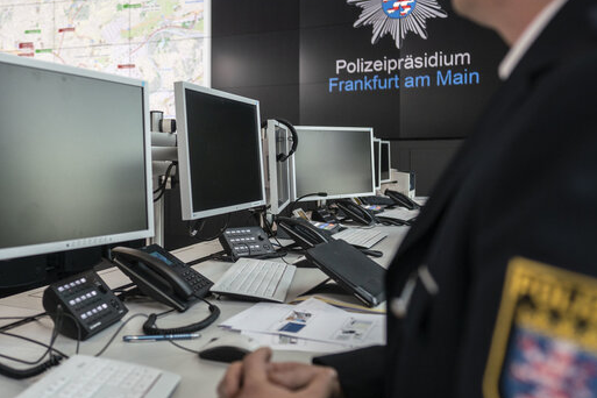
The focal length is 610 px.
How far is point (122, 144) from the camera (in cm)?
126.9
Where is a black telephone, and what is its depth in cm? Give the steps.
Pixel: (162, 275)
Edge pixels: (113, 251), (206, 296)
Span in the image = √((206 - 113)² + (296 - 251)²) = 103 px
Real span ≈ 21.8 cm
Distance from the camera = focal length · real span / span in the image = 610 · 21.8 / 103 = 129.1 cm
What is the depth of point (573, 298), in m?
0.468
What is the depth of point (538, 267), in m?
0.478
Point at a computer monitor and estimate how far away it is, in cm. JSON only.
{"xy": [25, 156], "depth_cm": 106.2}
